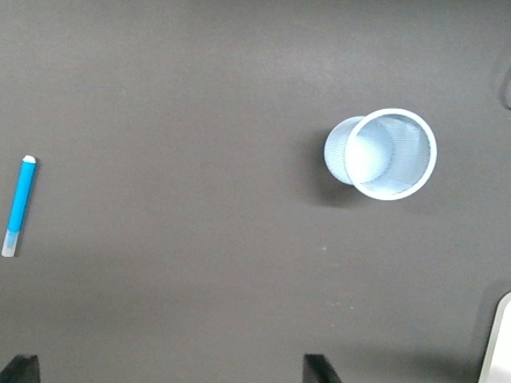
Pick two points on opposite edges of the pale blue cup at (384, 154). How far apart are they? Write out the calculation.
Real size ≈ 11.5 cm
Endpoints: (325, 154), (436, 154)
Apparent size = 436 - 325 = 111 px
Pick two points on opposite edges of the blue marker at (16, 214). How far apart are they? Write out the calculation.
Real size ≈ 13.6 cm
Endpoints: (7, 255), (31, 155)
Apparent size = √((31 - 7)² + (255 - 155)²) = 103 px
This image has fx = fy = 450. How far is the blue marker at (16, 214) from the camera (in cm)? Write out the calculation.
Distance from the camera = focal length · real size / apparent size = 450 · 13.6 / 103 = 59.4 cm
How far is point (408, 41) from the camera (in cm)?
51.2
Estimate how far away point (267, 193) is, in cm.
55.2
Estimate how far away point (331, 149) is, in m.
0.508
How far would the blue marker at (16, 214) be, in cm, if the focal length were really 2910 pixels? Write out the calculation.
Distance from the camera = focal length · real size / apparent size = 2910 · 13.6 / 103 = 384.2 cm
